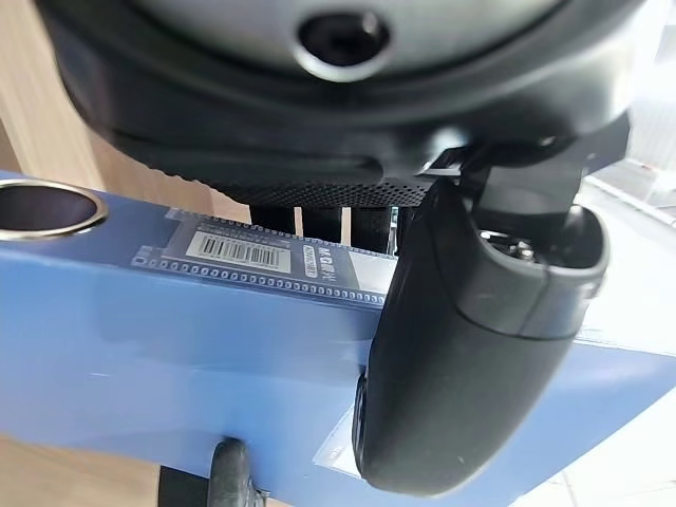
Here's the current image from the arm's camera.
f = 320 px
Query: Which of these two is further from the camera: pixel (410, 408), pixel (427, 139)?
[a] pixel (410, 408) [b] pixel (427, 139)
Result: [a] pixel (410, 408)
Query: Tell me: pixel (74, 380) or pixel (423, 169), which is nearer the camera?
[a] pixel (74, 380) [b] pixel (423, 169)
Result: [b] pixel (423, 169)
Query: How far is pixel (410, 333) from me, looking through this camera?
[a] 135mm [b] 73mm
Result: [b] 73mm
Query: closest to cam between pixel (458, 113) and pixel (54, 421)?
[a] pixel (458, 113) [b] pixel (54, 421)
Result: [a] pixel (458, 113)
